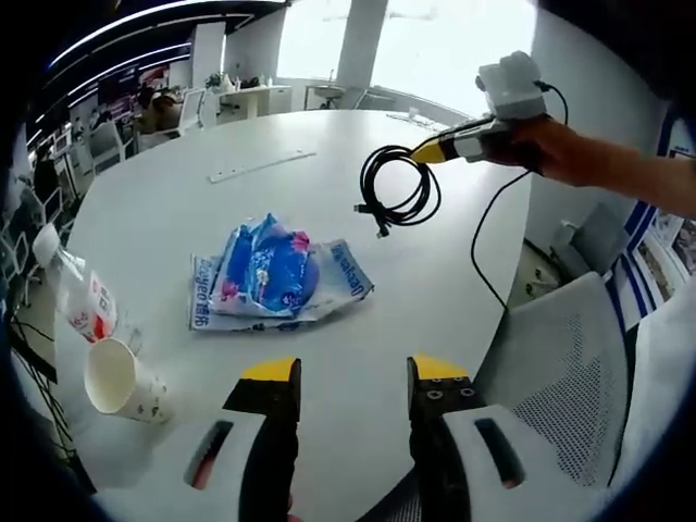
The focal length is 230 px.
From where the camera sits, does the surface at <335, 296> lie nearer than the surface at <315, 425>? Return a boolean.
False

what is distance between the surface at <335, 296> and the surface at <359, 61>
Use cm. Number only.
319.6

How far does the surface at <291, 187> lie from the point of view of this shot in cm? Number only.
42.3

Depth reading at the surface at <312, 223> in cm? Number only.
35.4

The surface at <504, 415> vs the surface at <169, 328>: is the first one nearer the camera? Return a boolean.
True

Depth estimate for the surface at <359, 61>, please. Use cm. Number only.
213.3

